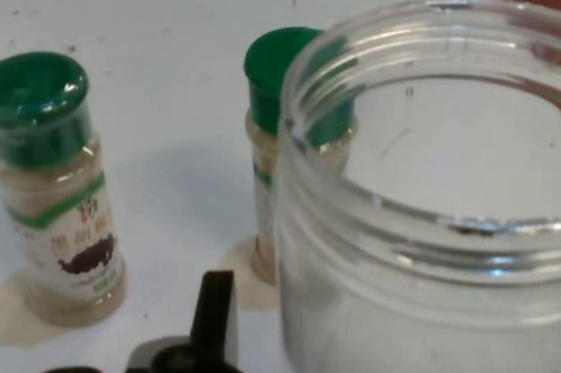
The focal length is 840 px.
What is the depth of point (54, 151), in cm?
26.9
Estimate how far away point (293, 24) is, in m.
0.472
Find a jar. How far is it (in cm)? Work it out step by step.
Position in the image: (46, 169)
Edge pixels: (5, 201), (103, 176)
Apparent size = sqrt((103 - 5)**2 + (201 - 176)**2) = 101 px
True size ~ 3.3 cm
Distance = focal length * true size / apparent size = 840 * 3.3 / 101 = 27.4 cm
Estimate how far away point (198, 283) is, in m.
0.336
